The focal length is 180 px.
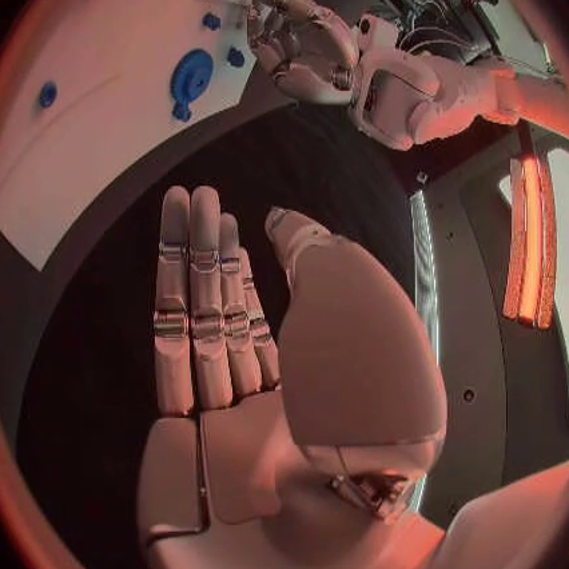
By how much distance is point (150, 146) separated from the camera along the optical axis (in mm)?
175

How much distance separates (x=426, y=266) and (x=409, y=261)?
192mm

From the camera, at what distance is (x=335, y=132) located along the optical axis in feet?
4.52

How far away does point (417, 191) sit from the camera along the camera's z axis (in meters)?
2.07

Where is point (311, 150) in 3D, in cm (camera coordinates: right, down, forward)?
(17.9, -72.3, 107.6)

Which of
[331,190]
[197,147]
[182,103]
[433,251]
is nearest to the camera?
[182,103]

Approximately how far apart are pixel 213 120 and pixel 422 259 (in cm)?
198.1

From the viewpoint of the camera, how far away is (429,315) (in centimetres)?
119.4

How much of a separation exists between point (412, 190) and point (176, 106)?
2971 mm

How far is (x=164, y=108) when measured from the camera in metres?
0.15

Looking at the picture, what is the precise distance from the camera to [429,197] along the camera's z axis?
5.983ft

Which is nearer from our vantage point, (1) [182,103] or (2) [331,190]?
(1) [182,103]

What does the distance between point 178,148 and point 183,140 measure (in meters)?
0.01

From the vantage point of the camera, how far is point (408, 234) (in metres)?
1.68

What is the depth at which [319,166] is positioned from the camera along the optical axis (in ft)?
3.51

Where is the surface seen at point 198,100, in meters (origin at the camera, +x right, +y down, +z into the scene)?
(-0.128, -0.214, 0.194)

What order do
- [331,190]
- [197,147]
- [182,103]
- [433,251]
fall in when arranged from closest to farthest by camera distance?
[182,103], [197,147], [331,190], [433,251]

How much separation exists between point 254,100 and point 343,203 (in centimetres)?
90.5

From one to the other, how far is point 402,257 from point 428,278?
307 millimetres

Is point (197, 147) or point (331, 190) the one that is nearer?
point (197, 147)

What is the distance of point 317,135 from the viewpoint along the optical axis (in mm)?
1177

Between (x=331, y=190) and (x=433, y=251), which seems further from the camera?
(x=433, y=251)

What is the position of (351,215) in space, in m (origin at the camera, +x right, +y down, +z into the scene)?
(0.452, -0.373, 1.129)
